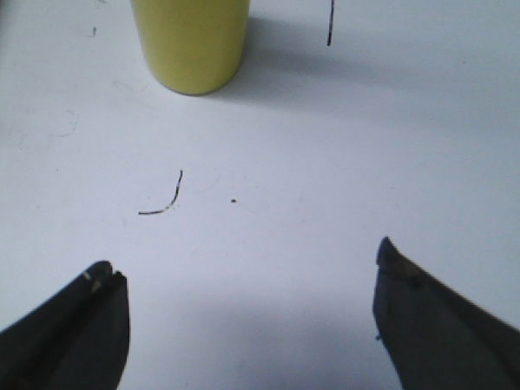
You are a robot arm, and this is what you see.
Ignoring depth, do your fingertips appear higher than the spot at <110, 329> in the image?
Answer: Yep
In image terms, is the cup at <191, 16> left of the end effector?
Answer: Yep
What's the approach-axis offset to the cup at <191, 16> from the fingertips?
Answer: Roughly 101 millimeters
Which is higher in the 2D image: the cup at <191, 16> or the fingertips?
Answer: The cup at <191, 16>
